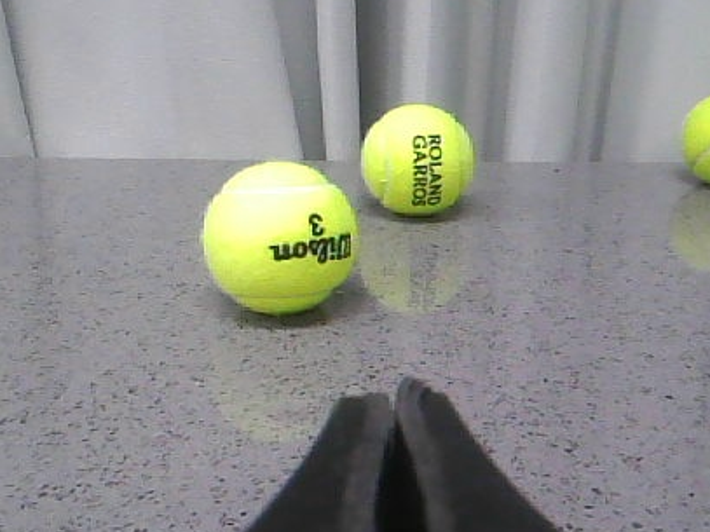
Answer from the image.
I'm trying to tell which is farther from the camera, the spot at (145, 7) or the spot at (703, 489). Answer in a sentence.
Of the spot at (145, 7) and the spot at (703, 489), the one sitting further away is the spot at (145, 7).

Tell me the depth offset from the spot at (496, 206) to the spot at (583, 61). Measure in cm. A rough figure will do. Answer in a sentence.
Subtracting the depth of the spot at (496, 206) from that of the spot at (583, 61) gives 10 cm.

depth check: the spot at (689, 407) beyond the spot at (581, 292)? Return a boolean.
False

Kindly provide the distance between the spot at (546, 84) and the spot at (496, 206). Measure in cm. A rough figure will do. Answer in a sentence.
The straight-line distance between the spot at (546, 84) and the spot at (496, 206) is 14 cm.

